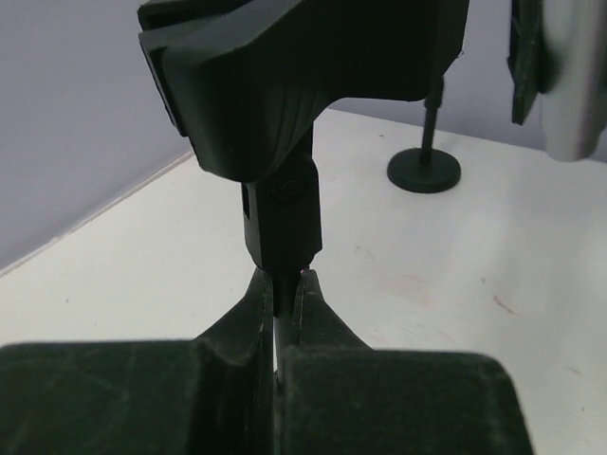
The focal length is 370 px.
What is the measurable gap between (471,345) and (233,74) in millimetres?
362

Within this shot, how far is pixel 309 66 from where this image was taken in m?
0.082

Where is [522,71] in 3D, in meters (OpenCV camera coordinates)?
(0.097, -0.072, 0.165)

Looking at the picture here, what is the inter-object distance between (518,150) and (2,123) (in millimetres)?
736

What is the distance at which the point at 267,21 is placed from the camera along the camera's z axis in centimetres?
7.0

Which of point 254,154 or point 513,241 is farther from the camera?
point 513,241

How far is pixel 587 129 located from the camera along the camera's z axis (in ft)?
0.571

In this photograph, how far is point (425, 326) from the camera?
14.68 inches

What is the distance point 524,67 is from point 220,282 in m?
0.366

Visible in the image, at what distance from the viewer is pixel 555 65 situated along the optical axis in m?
0.158

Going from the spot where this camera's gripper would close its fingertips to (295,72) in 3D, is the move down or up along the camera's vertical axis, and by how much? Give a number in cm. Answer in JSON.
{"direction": "up", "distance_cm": 5.2}

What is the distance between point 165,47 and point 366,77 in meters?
0.051

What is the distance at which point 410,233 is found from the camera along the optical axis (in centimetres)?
47.6

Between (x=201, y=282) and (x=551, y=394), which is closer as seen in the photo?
(x=551, y=394)

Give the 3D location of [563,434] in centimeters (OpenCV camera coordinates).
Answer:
(20.2, 15.9, 28.9)

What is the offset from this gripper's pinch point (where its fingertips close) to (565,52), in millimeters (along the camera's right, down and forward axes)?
(113, -92, 2)

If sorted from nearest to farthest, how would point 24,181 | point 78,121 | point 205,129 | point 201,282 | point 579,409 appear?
1. point 205,129
2. point 579,409
3. point 201,282
4. point 24,181
5. point 78,121

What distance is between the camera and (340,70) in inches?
3.66

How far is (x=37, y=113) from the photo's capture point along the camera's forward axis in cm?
47.6

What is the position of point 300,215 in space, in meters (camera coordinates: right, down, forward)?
(-0.002, -0.005, 0.115)

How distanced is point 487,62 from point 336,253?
1.404 feet

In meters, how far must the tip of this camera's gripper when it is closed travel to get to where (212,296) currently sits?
0.300

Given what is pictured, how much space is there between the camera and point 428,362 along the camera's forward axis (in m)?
0.033

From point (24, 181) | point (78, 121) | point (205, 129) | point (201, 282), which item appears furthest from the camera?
point (78, 121)

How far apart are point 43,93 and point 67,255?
0.214 meters

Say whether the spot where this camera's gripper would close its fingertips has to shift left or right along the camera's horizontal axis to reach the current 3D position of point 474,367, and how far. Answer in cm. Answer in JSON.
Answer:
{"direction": "right", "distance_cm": 2.1}
